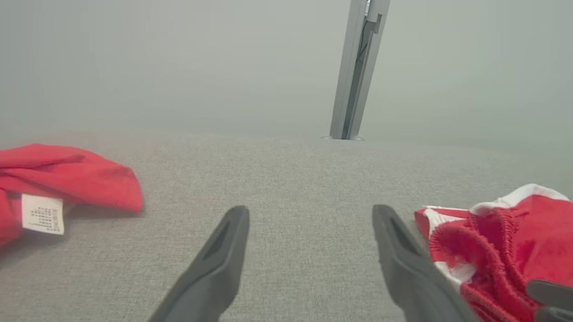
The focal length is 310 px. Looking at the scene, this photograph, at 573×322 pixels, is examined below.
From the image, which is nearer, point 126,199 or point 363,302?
point 363,302

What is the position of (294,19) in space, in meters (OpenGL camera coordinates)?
(0.017, 0.268, -0.617)

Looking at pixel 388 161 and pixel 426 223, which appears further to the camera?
pixel 388 161

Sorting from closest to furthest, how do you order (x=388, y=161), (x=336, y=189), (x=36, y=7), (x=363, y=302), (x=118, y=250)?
(x=363, y=302) → (x=118, y=250) → (x=336, y=189) → (x=388, y=161) → (x=36, y=7)

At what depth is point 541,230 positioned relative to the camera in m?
0.202

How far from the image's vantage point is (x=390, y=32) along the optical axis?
635 millimetres

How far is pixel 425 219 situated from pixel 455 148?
0.257m

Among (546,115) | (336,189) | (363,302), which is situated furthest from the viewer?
(546,115)

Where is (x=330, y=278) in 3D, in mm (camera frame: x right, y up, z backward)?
(31, -84, -213)

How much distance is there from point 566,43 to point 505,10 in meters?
0.174

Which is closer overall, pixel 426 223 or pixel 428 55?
pixel 426 223

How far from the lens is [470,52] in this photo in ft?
2.114

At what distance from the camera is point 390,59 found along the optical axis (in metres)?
0.662

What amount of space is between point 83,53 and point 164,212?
1.760 ft

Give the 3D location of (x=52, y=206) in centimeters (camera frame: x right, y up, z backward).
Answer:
(-17.2, -3.4, -23.9)

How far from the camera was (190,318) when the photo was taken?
0.065m

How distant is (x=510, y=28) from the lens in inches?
24.26

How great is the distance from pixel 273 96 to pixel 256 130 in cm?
8.9

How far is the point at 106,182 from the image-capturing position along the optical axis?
10.09 inches

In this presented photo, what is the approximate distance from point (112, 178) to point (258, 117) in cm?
47.3

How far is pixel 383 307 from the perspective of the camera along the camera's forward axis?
0.194 meters

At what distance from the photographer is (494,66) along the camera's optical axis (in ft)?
2.153

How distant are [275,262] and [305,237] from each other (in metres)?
0.035
